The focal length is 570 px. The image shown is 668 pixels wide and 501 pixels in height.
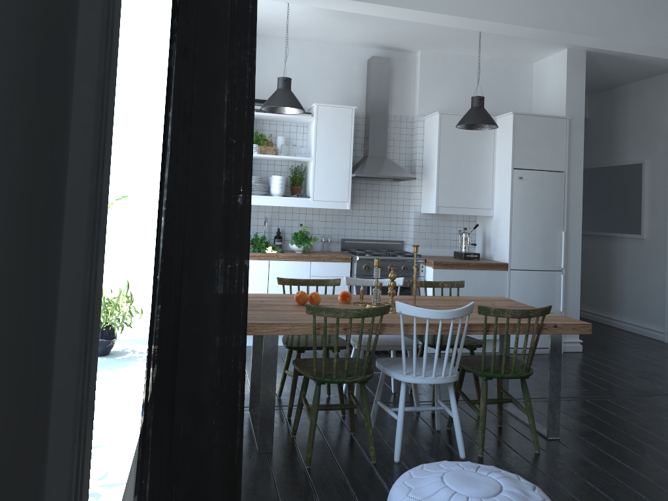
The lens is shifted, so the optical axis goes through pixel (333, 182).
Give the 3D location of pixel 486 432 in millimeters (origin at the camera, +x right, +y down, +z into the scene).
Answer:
(936, 1531, 3515)

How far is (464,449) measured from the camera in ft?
10.2

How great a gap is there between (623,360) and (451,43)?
356 centimetres

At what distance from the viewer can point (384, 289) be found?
552cm

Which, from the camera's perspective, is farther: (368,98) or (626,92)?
(626,92)

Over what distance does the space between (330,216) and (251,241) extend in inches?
37.6

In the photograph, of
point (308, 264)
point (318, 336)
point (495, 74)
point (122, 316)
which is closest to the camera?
point (122, 316)

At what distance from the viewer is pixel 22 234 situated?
0.48 meters

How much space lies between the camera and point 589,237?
311 inches

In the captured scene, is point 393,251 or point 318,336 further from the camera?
point 393,251

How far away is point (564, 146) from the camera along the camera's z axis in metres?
5.81

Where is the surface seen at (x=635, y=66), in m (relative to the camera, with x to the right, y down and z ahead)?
(3.41, -1.31, 6.50)

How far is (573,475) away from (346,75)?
4329 mm

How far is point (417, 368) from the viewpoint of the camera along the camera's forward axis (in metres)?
3.24

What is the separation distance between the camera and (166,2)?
2305 millimetres

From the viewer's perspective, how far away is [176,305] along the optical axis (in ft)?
0.91

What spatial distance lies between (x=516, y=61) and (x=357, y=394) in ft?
14.3

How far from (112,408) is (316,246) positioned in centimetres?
457

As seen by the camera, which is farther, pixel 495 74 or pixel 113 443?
pixel 495 74

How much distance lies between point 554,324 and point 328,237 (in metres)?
3.00

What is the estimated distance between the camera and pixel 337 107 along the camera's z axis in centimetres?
577

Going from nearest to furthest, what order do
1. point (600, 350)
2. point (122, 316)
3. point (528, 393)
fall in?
1. point (122, 316)
2. point (528, 393)
3. point (600, 350)

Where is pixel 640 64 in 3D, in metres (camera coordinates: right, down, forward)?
(3.43, -1.31, 6.41)
